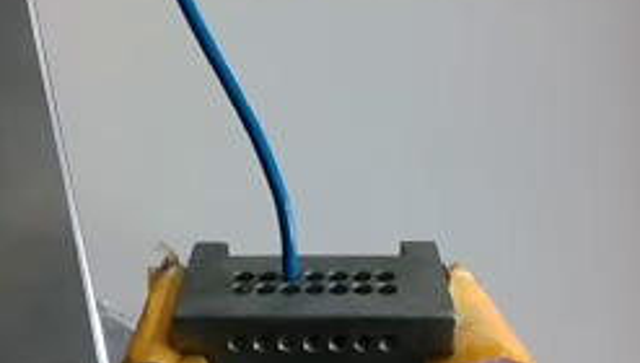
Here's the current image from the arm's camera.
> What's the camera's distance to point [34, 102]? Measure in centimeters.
around 32.5 cm
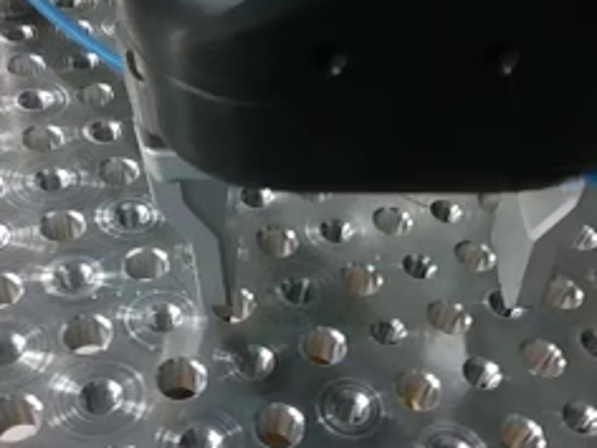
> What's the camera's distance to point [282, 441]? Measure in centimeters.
around 13.7 cm
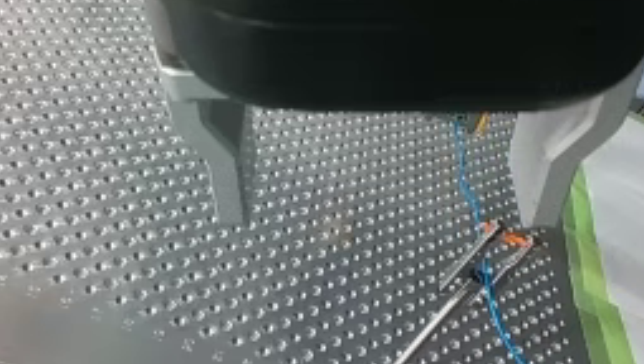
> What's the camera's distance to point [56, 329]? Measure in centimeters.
around 46.2 cm
